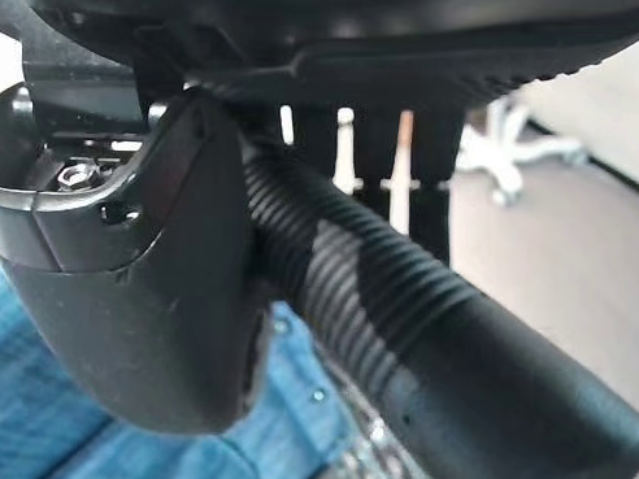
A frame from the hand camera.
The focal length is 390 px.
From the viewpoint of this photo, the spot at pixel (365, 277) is 0.069 meters away.
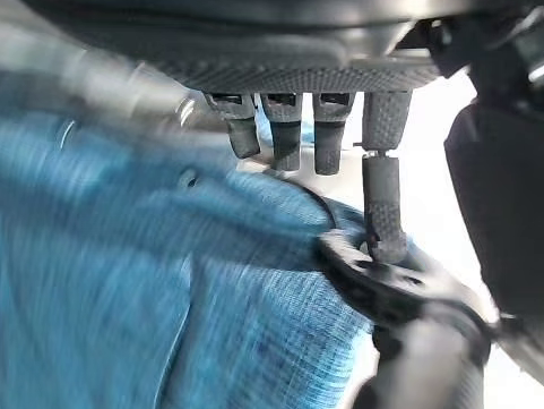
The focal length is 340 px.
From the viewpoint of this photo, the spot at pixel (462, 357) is 0.058 meters away.
